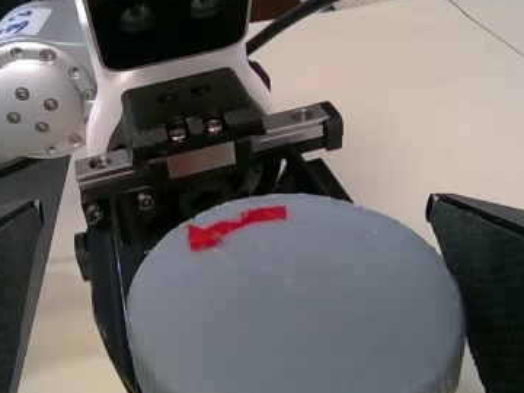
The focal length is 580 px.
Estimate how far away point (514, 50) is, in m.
0.499
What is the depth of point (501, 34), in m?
0.528
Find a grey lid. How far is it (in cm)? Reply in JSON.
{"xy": [297, 348], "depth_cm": 7.3}
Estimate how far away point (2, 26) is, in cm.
24.3
